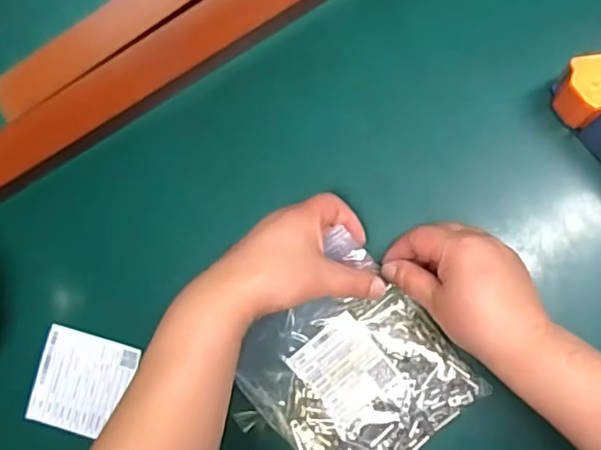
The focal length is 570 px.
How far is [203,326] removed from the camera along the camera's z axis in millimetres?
324

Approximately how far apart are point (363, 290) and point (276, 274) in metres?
0.066

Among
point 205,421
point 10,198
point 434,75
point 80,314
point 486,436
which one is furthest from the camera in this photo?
point 80,314

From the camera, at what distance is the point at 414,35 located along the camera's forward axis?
45.9cm

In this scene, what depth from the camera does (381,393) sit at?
411 millimetres

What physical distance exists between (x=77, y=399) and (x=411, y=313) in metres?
0.281

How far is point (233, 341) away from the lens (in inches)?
13.16

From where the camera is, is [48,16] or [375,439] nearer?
[375,439]

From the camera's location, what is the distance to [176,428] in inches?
11.85

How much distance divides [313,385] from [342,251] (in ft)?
0.344

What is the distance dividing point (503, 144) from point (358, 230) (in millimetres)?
135

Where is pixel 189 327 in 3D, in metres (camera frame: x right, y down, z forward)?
(-0.061, 0.058, 0.326)

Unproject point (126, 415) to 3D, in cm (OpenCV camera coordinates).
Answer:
(-9.0, 10.1, 30.7)

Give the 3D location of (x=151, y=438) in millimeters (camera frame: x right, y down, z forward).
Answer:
(-75, 109, 296)

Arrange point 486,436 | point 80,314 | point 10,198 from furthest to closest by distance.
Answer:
point 80,314 > point 10,198 > point 486,436

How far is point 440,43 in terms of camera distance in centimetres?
45.5

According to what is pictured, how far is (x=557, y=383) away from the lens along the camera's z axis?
1.013 ft

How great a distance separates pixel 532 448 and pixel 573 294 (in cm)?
11.8

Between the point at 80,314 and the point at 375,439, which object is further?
the point at 80,314

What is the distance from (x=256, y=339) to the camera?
44.9cm

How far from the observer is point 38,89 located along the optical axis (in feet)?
1.596

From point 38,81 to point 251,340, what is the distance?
26.9cm

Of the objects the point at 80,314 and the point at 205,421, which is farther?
the point at 80,314
